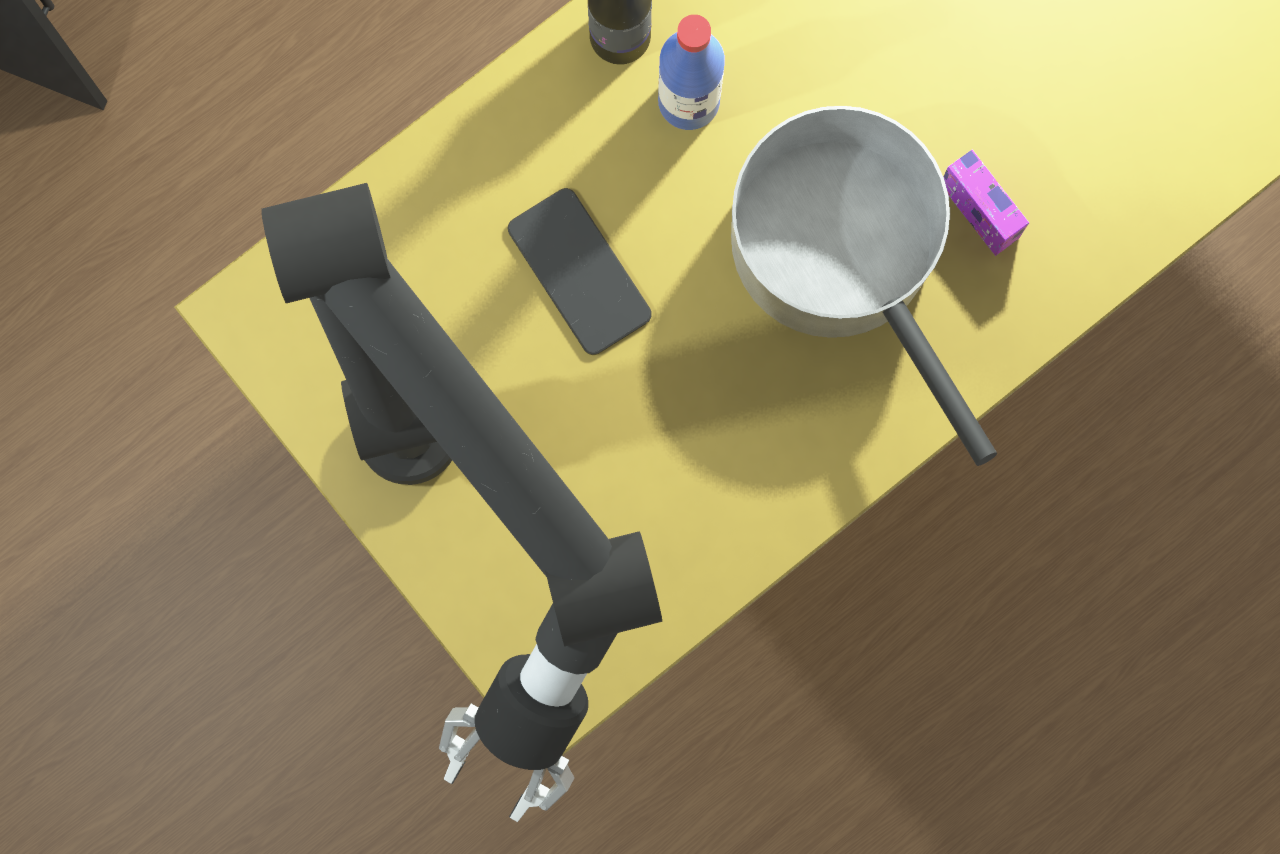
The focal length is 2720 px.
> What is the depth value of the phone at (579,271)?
It's 8.5 feet away.
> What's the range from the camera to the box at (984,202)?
The box at (984,202) sits about 8.4 feet away.
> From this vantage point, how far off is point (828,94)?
Close to 8.7 feet.
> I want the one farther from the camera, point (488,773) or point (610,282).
That's point (488,773).
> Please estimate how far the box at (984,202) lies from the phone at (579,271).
Close to 1.3 feet.
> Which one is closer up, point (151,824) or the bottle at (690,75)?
The bottle at (690,75) is in front.
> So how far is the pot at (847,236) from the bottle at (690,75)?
Close to 0.8 feet.
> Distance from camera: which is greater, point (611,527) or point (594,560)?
Point (611,527), I'd say.
